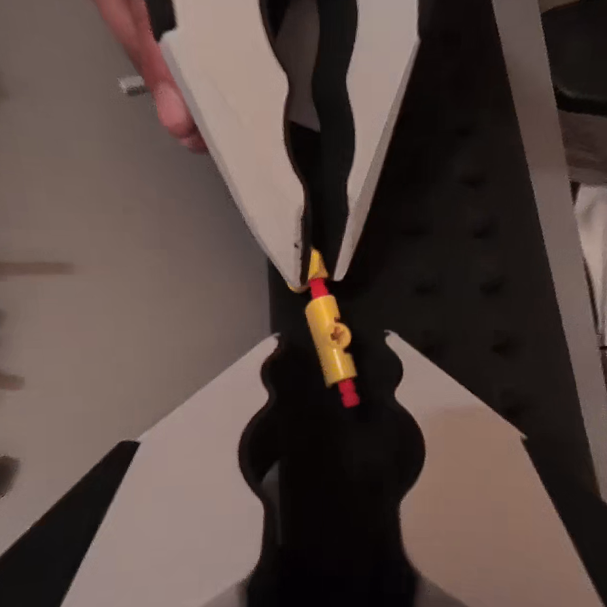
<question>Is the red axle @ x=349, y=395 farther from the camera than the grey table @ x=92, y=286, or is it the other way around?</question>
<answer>The grey table.</answer>
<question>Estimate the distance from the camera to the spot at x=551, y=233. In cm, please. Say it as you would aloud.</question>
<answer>Twenty-three centimetres.</answer>
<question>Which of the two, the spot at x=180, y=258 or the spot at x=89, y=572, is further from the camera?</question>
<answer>The spot at x=180, y=258.</answer>
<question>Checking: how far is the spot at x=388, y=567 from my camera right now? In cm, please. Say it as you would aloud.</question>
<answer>Thirteen centimetres.</answer>
